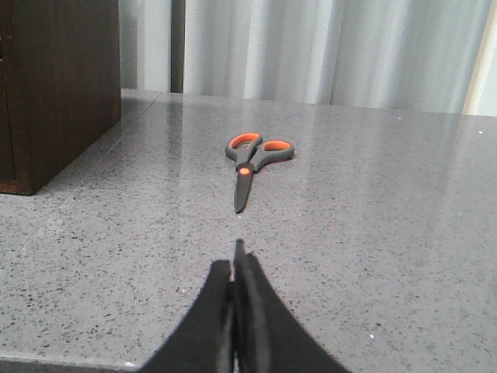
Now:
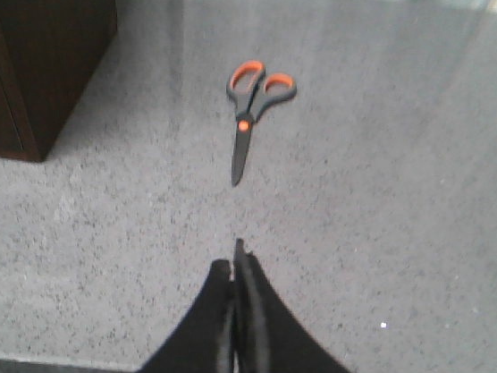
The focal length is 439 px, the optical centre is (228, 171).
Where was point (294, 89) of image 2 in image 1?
[292, 149]
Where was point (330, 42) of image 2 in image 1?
[322, 129]
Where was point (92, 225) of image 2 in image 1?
[80, 240]
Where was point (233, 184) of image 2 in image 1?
[237, 212]
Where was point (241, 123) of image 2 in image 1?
[242, 170]
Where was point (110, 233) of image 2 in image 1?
[99, 246]
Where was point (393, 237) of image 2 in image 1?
[421, 253]
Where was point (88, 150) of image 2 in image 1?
[82, 188]
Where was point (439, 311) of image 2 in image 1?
[494, 313]
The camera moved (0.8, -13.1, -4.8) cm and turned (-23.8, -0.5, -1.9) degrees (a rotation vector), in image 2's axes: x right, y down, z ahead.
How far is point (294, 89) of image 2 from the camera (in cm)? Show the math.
Match in image 1: (292, 149)
Lens distortion: small
Corrected for the turn = (292, 149) rotated by (23.8, 0.5, 1.9) degrees = (308, -47)
Disparity in y = -47 - 89 = -136 px
Pixels from centre = -47 - 171 = -218 px
Depth = (focal length * move down - pixels from centre * move ahead) / disparity = (439 * (-13.1) - (-218) * (-4.8)) / (-136) = (-5750.9 - 1046.4) / (-136) = -6797.3 / (-136) = 50.0 cm
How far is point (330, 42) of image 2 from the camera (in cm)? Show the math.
Match in image 1: (322, 129)
Lens distortion: small
Corrected for the turn = (322, 129) rotated by (23.8, 0.5, 1.9) degrees = (344, -71)
Disparity in y = -71 - 42 = -113 px
Pixels from centre = -71 - 171 = -242 px
Depth = (focal length * move down - pixels from centre * move ahead) / disparity = (439 * (-13.1) - (-242) * (-4.8)) / (-113) = (-5750.9 - 1161.6) / (-113) = -6912.5 / (-113) = 61.2 cm
